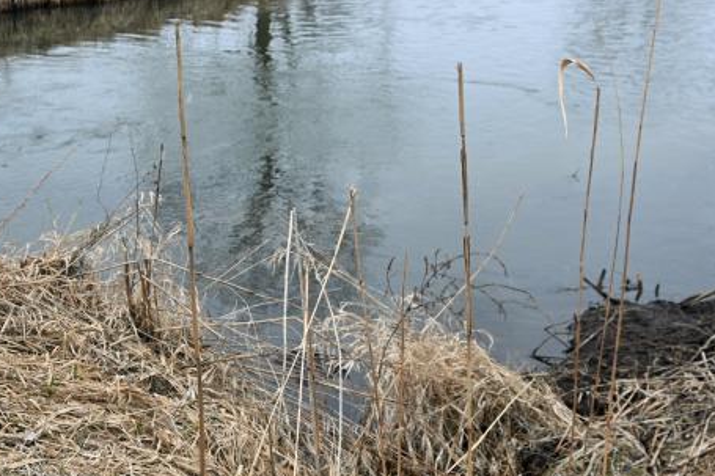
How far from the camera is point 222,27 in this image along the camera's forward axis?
1060 centimetres

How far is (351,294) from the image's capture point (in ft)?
15.6

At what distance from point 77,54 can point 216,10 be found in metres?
2.41

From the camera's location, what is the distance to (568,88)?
8.32 meters

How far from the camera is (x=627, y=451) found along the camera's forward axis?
3.12 metres

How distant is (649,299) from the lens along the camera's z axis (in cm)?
479

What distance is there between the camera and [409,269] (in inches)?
197

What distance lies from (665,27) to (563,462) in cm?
825

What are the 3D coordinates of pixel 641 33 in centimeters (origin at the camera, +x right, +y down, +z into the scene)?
(264, -192, 1006)

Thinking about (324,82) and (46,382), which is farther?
(324,82)

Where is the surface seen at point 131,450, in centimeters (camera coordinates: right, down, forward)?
(-61, 57, 282)

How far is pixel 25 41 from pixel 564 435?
27.1 feet

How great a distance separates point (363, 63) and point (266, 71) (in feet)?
2.86

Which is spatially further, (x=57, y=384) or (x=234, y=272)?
(x=234, y=272)

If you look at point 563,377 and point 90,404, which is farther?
point 563,377

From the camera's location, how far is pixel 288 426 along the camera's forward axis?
121 inches

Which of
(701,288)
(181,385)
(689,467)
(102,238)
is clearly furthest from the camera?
(701,288)

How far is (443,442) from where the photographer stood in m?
2.96

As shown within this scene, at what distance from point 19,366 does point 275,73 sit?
5.96 meters

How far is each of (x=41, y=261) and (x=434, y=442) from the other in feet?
5.47

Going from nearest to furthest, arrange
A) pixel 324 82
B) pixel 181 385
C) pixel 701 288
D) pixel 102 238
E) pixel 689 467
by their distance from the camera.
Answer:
pixel 689 467, pixel 181 385, pixel 102 238, pixel 701 288, pixel 324 82

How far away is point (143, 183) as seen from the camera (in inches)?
240

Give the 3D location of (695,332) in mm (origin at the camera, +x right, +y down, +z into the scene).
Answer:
(1274, 352, 4190)
